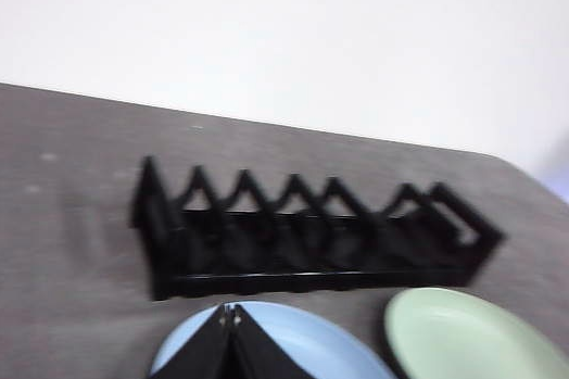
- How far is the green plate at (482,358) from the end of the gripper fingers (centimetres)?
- about 44.9 centimetres
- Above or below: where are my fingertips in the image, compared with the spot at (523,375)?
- above
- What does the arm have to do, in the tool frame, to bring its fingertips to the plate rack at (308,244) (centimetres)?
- right: 8.5 centimetres, down: 13.5 centimetres and forward: 36.9 centimetres
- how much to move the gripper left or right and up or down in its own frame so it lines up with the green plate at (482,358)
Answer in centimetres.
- right: 25.0 centimetres and down: 22.6 centimetres
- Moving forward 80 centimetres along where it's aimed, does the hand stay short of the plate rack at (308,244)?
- no
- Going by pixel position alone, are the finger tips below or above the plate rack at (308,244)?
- below
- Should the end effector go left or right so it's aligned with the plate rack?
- right
